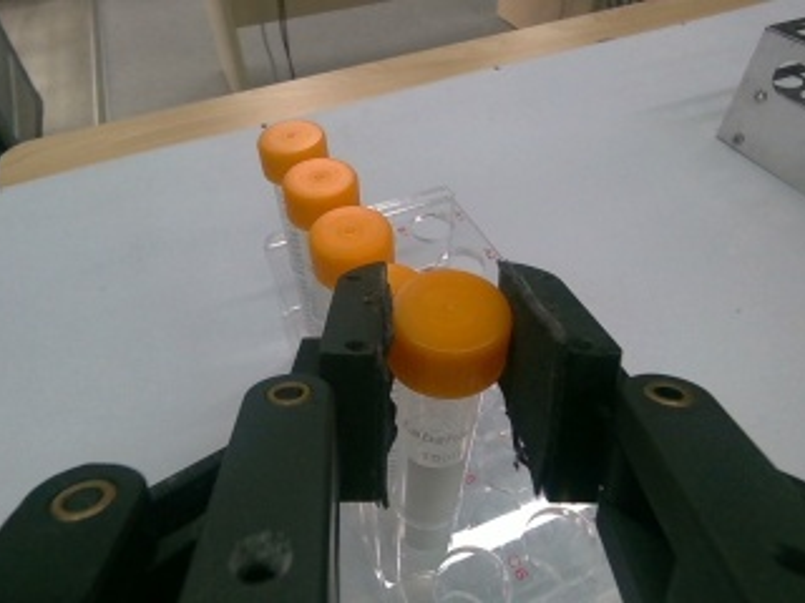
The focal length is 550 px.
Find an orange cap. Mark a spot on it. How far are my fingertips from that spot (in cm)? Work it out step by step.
Where the fingertips would meet: at (435, 311), depth: about 11.2 cm
Orange cap: at (451, 307), depth: about 9.8 cm
Ahead = object depth - fingertip depth = 9.8 - 11.2 = -1.4 cm
Right of the fingertips: about 0.2 cm
Down from the fingertips: about -0.1 cm
Total distance = sqrt(ahead^2 + right^2 + down^2) = sqrt((-1.4)^2 + 0.2^2 + (-0.1)^2) = 1.4 cm
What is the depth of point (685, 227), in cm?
31.1
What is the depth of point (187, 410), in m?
0.240
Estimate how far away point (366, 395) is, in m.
0.078
